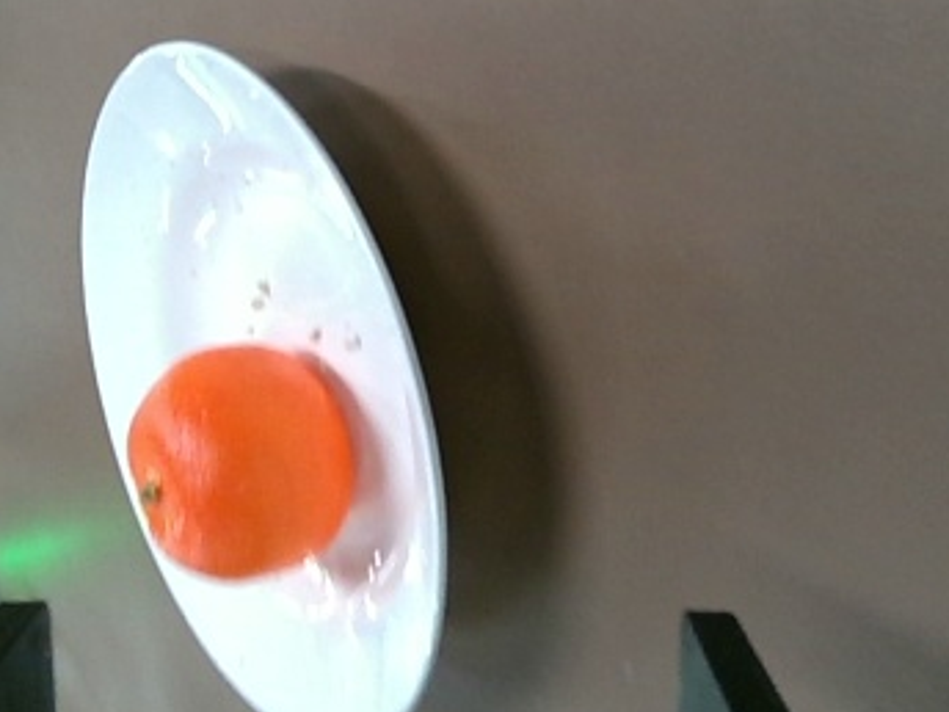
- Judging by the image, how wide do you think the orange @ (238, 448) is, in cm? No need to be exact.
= 6
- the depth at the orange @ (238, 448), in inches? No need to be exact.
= 12
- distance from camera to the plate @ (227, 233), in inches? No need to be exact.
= 15
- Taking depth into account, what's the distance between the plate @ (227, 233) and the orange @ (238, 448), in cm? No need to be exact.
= 9
